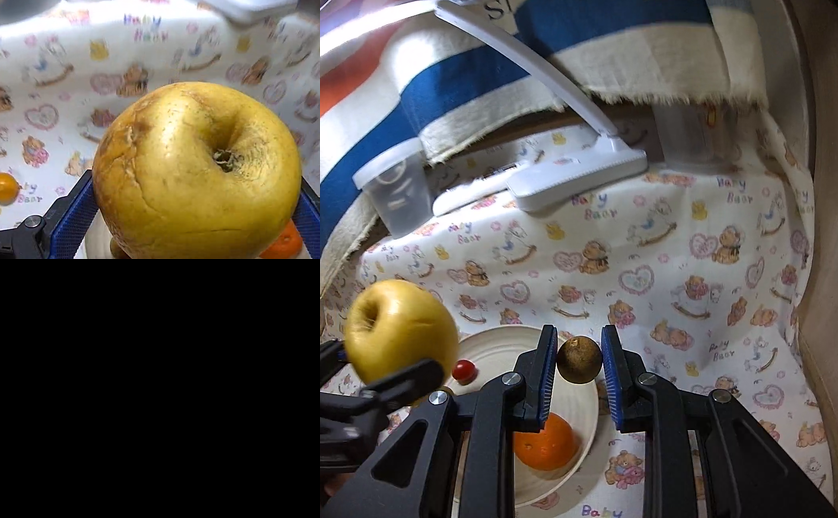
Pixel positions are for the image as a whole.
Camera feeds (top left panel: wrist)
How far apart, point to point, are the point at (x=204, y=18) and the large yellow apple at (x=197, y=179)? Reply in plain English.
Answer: The distance is about 15.8 cm.
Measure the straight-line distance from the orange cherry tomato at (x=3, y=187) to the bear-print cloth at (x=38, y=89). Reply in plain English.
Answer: approx 10.4 cm
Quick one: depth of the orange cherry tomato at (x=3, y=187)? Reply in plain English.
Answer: Somewhere near 19.0 cm.
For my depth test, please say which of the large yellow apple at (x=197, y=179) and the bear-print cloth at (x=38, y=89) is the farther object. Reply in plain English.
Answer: The bear-print cloth, it's more distant.
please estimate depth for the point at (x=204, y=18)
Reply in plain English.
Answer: Approximately 18.1 cm.
